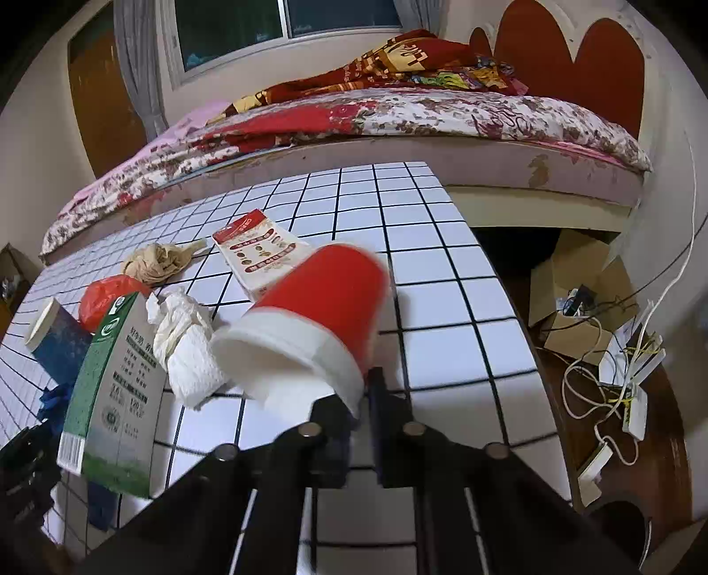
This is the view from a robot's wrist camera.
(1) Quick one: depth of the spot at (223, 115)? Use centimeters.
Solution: Roughly 89.6 cm.
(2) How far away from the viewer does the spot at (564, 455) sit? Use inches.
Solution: The depth is 3.5 in.
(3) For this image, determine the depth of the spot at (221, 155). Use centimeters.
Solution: 38.9 cm or so.
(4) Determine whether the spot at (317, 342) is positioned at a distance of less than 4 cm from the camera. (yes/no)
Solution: no
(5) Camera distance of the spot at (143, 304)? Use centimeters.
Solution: That's 14.3 cm.
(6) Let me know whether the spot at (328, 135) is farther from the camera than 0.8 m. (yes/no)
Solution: no
